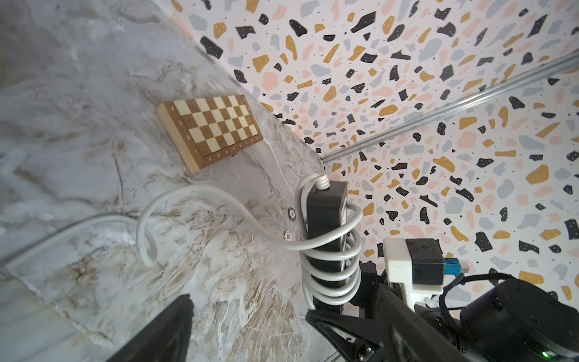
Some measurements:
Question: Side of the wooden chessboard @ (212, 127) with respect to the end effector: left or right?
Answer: left

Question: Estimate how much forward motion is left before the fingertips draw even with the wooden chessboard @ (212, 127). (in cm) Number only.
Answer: 36.9

